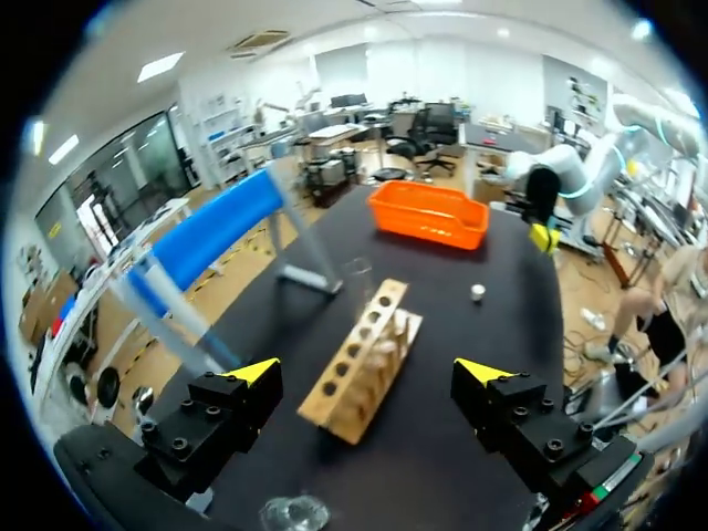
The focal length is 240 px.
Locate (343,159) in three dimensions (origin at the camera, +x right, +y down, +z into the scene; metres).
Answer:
(-0.265, -1.385, 2.522)

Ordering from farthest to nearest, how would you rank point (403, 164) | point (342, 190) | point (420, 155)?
point (403, 164), point (342, 190), point (420, 155)

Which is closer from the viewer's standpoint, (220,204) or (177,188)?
(220,204)

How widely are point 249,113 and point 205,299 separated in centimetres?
416.1

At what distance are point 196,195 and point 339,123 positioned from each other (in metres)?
3.510

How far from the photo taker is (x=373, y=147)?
156.50 inches

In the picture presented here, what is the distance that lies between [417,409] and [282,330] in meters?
0.281

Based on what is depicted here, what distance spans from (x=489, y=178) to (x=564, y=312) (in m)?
1.417

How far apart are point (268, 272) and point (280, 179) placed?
0.277m

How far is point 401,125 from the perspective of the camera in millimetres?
3242

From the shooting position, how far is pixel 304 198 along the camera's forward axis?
2.586 metres

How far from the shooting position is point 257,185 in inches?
12.02

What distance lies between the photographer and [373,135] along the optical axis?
171.06 inches

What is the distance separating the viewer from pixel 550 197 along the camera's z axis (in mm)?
304

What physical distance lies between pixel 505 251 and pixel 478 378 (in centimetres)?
54.7

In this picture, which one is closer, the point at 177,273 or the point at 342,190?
the point at 177,273

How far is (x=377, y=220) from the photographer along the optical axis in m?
0.604

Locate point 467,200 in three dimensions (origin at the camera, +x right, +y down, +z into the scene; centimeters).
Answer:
(27.5, -20.8, 57.3)

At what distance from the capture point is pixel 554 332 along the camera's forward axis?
13.67 inches

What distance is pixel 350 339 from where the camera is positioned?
0.304 metres

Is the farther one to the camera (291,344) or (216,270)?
(216,270)

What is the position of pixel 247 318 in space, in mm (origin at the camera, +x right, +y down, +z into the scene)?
(-252, 87, 450)

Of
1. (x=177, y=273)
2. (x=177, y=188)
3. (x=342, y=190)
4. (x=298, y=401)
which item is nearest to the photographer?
(x=177, y=273)
